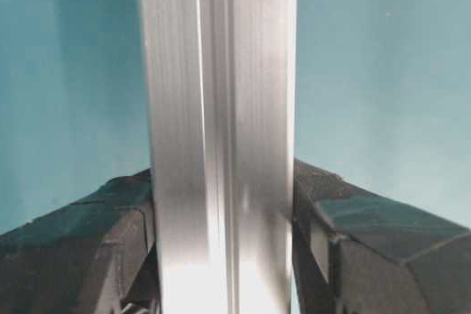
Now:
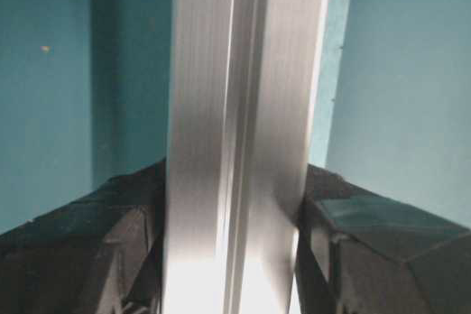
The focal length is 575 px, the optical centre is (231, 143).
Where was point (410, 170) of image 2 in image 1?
[340, 72]
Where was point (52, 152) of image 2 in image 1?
[105, 78]
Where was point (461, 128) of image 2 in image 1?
[370, 41]
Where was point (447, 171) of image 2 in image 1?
[366, 72]
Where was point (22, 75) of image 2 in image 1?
[84, 27]
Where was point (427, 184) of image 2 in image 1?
[353, 82]
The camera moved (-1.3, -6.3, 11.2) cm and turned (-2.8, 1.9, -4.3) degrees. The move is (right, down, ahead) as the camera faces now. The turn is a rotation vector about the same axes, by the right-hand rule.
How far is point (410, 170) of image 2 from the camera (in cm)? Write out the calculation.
Same point in image 1: (340, 72)
Lens distortion: small
Corrected for the turn = (340, 72) rotated by (2.8, -1.9, 4.3) degrees = (327, 52)
Shift in y = 52 − 170 = -118 px
Pixels from centre = 52 − 143 = -91 px
Depth = (focal length × move down − pixels from centre × move ahead) / shift = (575 × (-6.3) − (-91) × 11.2) / (-118) = (-3622.5 − (-1019.2)) / (-118) = -2603.3 / (-118) = 22.1 cm
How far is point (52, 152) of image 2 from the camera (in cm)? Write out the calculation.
Same point in image 1: (105, 78)
Lens distortion: small
Corrected for the turn = (105, 78) rotated by (2.8, -1.9, 4.3) degrees = (90, 39)
Shift in y = 39 − 152 = -113 px
Pixels from centre = 39 − 143 = -104 px
Depth = (focal length × move down − pixels from centre × move ahead) / shift = (575 × (-6.3) − (-104) × 11.2) / (-113) = (-3622.5 − (-1164.8)) / (-113) = -2457.7 / (-113) = 21.7 cm
